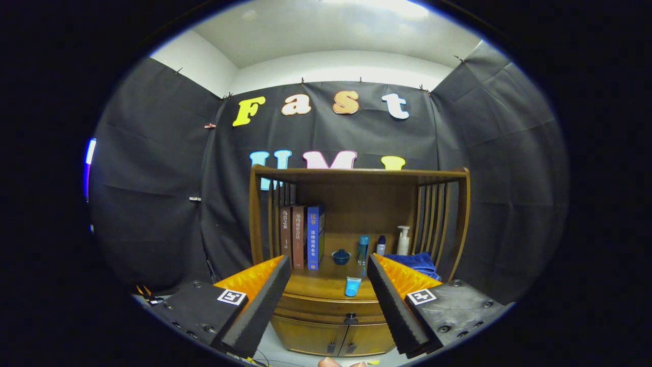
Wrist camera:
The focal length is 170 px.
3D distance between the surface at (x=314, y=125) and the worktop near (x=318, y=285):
107 cm.
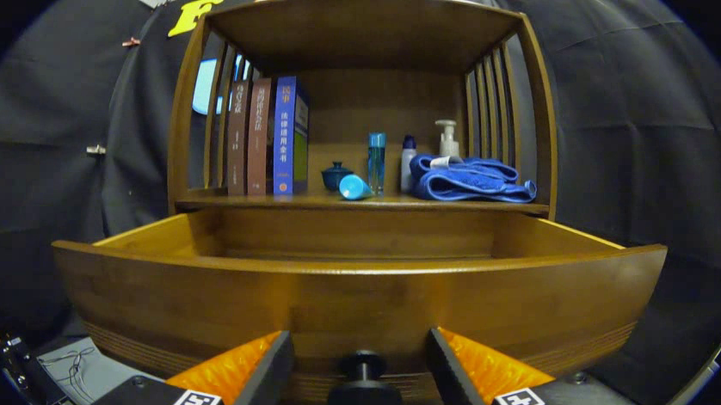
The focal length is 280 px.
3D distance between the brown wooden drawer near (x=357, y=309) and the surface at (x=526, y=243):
30 cm.
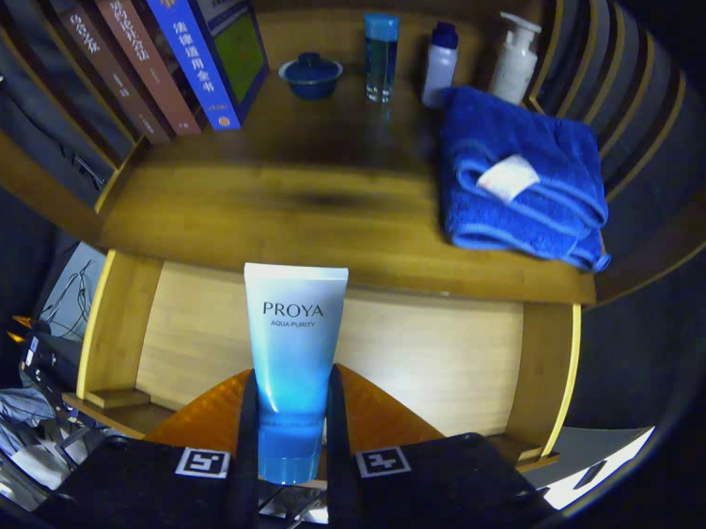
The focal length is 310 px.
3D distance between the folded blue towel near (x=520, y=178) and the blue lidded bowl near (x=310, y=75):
26 cm.
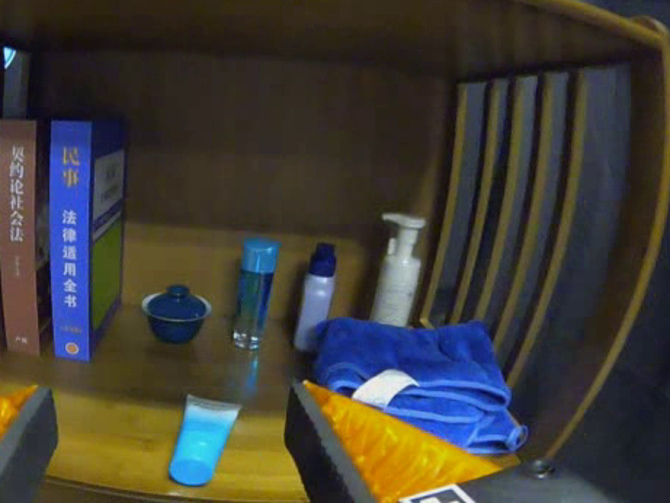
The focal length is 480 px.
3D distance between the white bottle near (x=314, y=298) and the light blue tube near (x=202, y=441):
22 cm.
